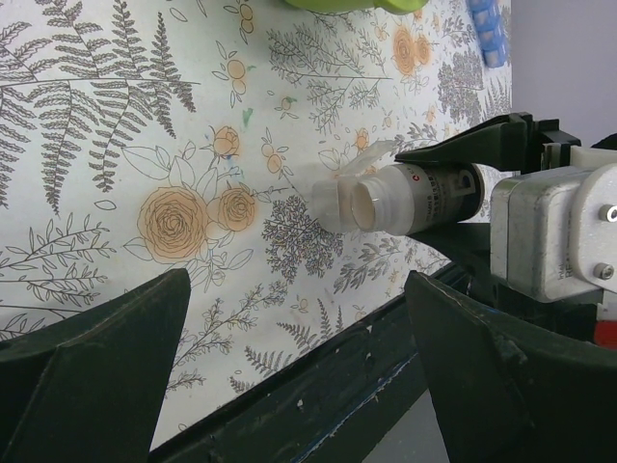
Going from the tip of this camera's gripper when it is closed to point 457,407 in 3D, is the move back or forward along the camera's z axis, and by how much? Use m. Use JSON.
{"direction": "back", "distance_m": 0.046}

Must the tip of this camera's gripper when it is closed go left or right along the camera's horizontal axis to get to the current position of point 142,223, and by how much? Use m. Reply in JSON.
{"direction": "left", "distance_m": 0.077}

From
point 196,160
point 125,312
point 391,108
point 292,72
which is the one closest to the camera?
point 125,312

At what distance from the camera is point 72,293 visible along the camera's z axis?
6.48 inches

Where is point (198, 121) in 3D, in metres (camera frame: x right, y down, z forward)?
(-0.056, -0.062, 0.205)

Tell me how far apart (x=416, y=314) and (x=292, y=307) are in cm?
13.8

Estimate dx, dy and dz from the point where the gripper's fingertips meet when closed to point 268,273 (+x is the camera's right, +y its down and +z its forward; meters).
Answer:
(-0.020, 0.007, 0.099)

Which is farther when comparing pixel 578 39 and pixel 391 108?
pixel 578 39

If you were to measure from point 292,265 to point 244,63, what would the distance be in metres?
0.13

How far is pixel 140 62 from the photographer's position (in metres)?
0.18

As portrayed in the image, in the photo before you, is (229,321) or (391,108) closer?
(229,321)

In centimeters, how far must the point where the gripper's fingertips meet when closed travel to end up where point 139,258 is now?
8.6

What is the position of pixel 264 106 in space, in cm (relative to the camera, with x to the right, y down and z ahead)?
(-2.3, -8.1, 23.9)

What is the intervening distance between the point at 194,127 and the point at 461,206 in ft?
0.59

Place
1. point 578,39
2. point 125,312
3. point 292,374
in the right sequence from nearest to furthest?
point 125,312 < point 292,374 < point 578,39

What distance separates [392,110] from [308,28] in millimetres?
122

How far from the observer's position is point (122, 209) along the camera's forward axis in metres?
0.18

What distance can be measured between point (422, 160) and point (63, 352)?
23.3 cm

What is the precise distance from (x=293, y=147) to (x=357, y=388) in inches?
8.57

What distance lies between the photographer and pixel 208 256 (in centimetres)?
21.5

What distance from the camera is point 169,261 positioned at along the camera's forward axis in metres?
0.20

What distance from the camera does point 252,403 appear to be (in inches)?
9.79

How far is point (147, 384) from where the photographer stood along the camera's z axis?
111 millimetres

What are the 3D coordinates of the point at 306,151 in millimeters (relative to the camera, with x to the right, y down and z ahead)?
(4, -59, 269)

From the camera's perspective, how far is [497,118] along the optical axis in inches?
9.12

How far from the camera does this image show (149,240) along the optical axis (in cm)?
18.9

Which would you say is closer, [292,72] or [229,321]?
[229,321]
